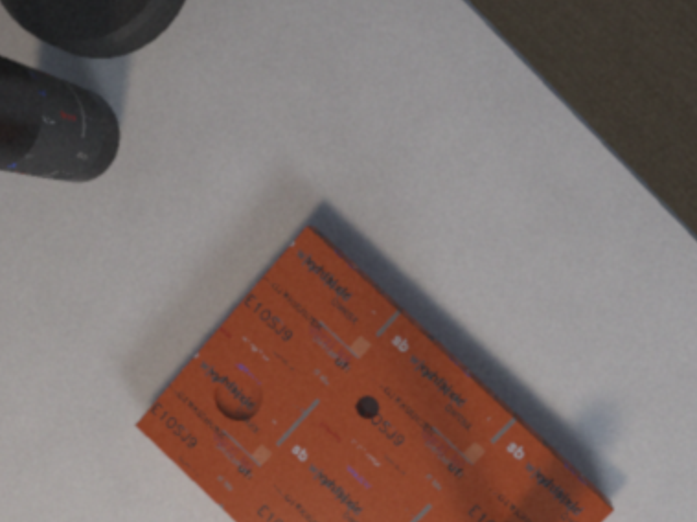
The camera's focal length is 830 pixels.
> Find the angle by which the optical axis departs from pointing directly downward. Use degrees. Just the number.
11
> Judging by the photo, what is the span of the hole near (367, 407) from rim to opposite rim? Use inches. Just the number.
0.4
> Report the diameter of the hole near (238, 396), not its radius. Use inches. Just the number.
0.9
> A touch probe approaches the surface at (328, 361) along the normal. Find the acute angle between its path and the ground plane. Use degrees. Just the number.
90
